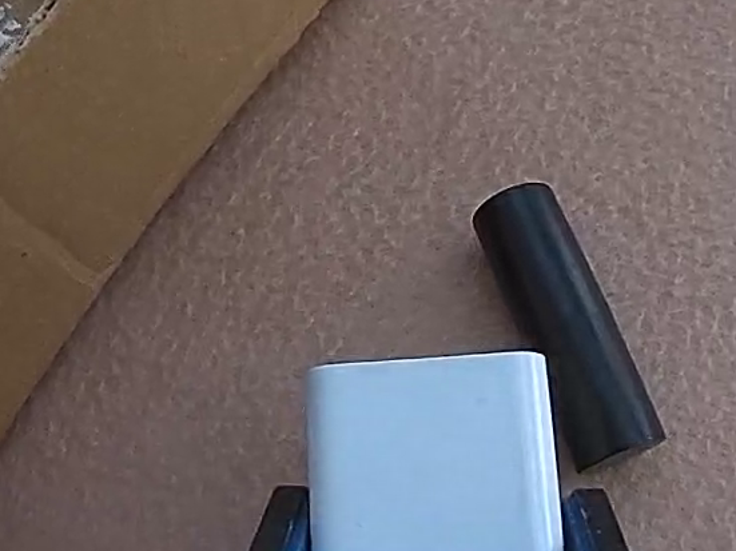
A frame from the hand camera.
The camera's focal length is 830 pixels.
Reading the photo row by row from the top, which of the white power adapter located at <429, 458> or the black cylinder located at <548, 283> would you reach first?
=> the black cylinder
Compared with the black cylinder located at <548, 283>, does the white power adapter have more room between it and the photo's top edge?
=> yes
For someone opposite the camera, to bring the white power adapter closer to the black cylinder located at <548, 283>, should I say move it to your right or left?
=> left
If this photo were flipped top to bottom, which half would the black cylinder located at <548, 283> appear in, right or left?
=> right
